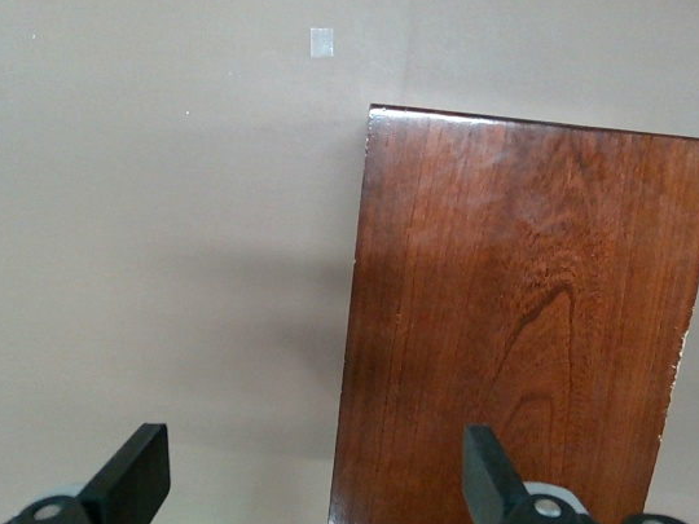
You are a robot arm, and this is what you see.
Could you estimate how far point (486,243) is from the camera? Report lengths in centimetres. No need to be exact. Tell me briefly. Seen from the camera, point (486,243) lies at a depth of 37 centimetres.
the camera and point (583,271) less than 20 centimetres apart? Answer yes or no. no
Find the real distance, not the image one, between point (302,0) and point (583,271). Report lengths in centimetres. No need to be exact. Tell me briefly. distance from point (302,0) to point (583,271) is roughly 39 centimetres
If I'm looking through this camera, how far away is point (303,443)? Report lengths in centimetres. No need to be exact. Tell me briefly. Point (303,443) is at a depth of 64 centimetres.
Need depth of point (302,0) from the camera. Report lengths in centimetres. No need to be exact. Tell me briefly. Point (302,0) lies at roughly 52 centimetres from the camera.
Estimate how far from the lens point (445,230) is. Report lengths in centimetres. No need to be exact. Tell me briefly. In camera coordinates, point (445,230) has a depth of 36 centimetres.
